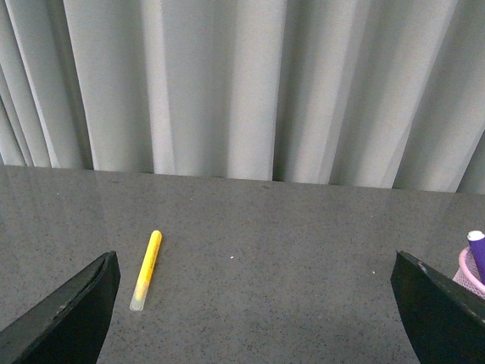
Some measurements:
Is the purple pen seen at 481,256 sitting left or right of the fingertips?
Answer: right
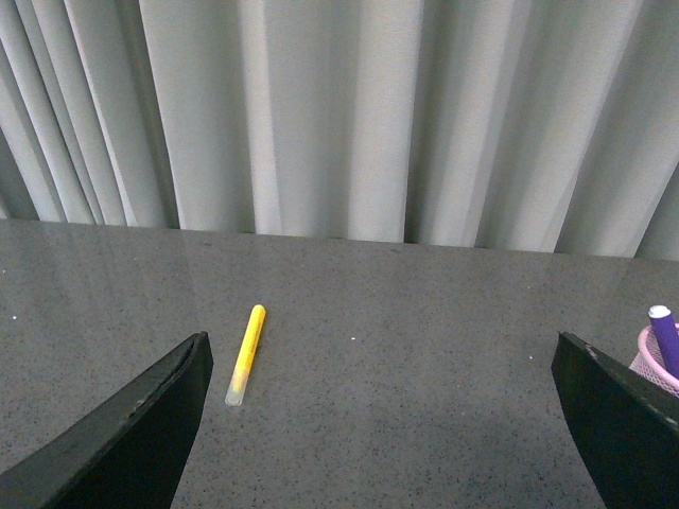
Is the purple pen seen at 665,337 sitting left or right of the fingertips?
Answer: right
